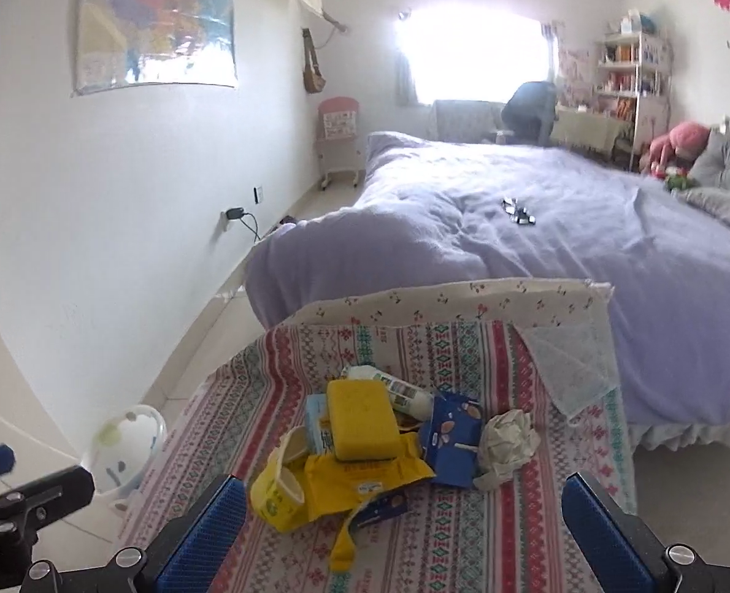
(1) Estimate depth: the spot at x=279, y=329. A rough figure will do.
Solution: 20 inches
(2) Looking at this photo, is the spot at x=376, y=71 or the spot at x=540, y=303 farther from where the picture was taken?
Solution: the spot at x=376, y=71
(3) I need to know: is the spot at x=210, y=560 nearer the camera than the spot at x=421, y=400 is? (yes/no)
Solution: yes
